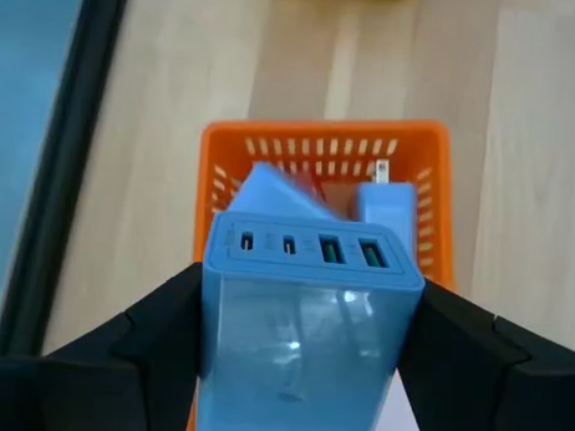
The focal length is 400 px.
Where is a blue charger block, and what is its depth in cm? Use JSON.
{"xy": [309, 309], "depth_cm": 8.1}
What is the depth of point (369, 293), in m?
0.08
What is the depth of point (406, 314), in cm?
8.4
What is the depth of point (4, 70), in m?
1.19
